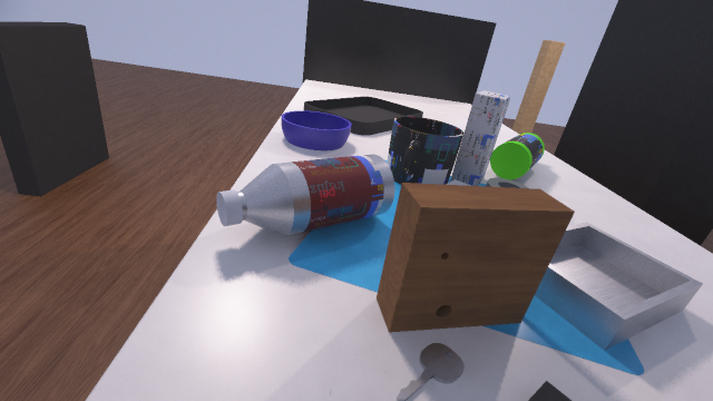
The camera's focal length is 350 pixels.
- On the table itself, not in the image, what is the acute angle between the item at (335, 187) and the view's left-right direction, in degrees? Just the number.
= 35
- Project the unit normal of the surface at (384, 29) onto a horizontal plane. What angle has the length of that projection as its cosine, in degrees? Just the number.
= 0
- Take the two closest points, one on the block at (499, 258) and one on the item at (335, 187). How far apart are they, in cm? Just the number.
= 8.5
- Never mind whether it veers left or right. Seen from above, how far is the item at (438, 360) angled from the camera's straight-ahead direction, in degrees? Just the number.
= 45
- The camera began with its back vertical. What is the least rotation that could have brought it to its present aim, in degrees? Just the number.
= 26
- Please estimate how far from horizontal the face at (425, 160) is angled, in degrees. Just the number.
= 88
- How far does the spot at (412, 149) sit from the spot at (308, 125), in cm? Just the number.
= 28.3
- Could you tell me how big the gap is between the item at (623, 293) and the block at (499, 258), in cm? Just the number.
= 3.3
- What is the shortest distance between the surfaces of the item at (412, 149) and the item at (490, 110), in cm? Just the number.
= 0.5
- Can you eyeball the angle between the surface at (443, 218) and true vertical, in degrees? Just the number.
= 0
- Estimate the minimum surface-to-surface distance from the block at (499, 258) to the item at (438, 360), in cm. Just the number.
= 1.3
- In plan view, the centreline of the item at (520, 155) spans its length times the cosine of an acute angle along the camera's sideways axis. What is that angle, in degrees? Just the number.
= 53
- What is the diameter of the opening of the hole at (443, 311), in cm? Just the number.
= 1.2
